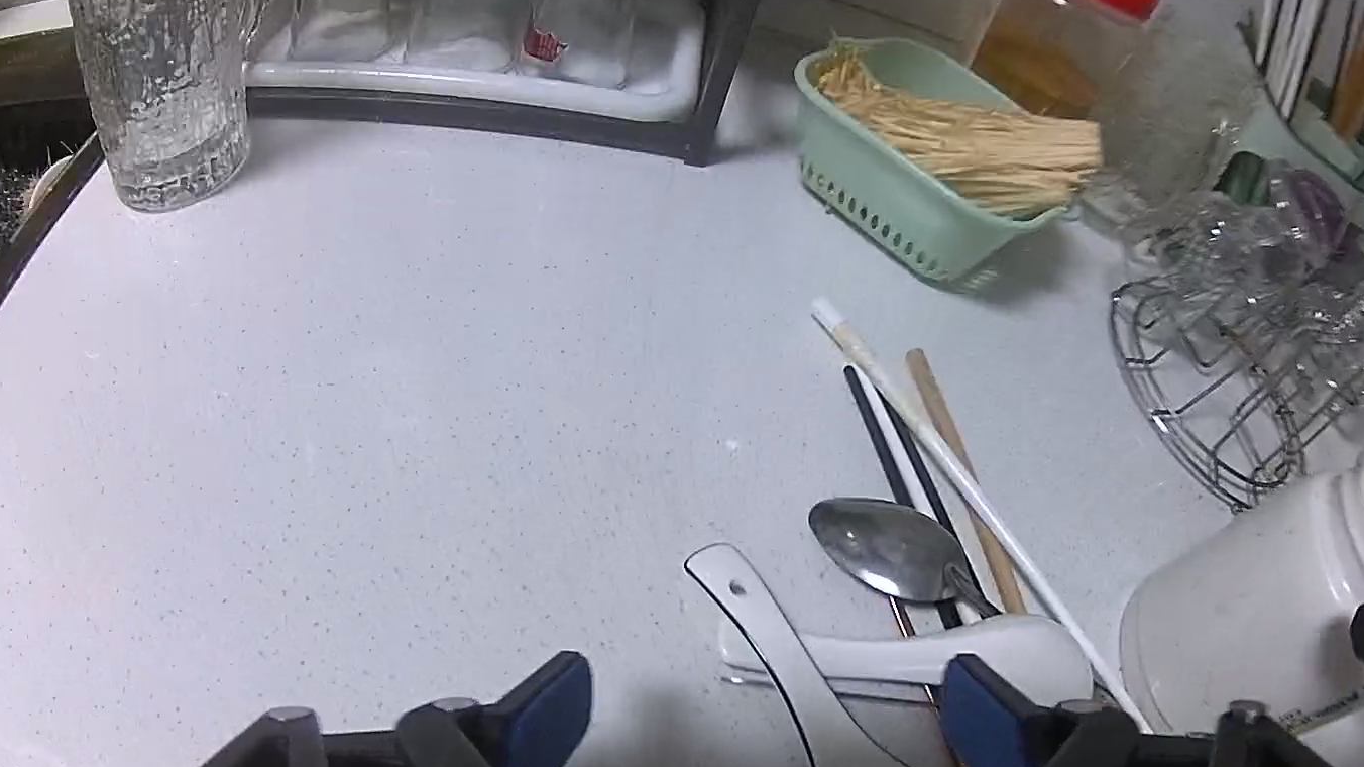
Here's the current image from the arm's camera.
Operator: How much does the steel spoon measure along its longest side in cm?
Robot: Looks like 6.3 cm.
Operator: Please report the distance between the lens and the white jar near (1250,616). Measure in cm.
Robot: It's about 21.9 cm away.
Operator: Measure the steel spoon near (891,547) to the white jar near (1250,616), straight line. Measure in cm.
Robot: About 13.3 cm apart.
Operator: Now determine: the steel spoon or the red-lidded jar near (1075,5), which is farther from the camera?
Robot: The red-lidded jar is further away.
